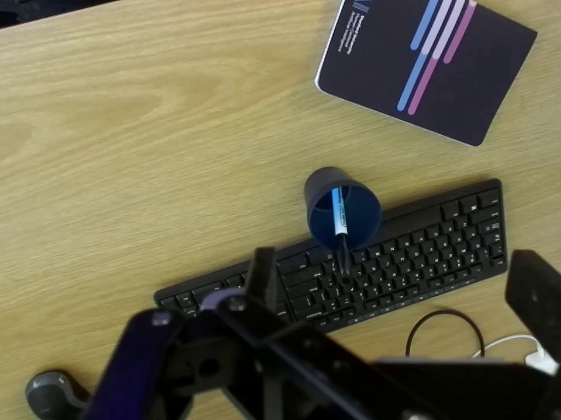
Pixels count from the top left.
From the viewpoint of this photo, point (350, 396) is 7.5 cm away.
The picture puts point (210, 345) at a depth of 11.3 cm.
Out of point (161, 345) and point (264, 165), the one further from the camera is point (264, 165).
Point (473, 261) sits 56.5 cm from the camera.
Measured point to point, point (210, 345) and point (357, 260) are 44.2 cm apart.
Point (161, 345) lies at a distance from point (473, 261) of about 54.9 cm.
A straight line from point (350, 396) to point (264, 165) would be 42.9 cm long.
